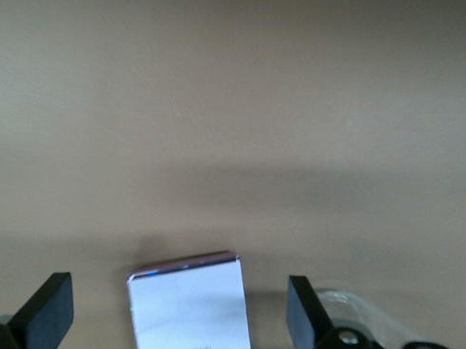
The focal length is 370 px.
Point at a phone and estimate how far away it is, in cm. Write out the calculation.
Pixel: (189, 319)
Edges: (133, 326), (247, 312)
Size in the image = √((247 - 133)² + (326 - 312)²) = 115 px
Actual size ≈ 7.6 cm
Distance from the camera = focal length × actual size / size in the image = 370 × 7.6 / 115 = 24.5 cm
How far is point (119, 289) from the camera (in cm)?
25.5
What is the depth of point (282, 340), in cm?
27.1
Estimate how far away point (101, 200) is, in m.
0.250
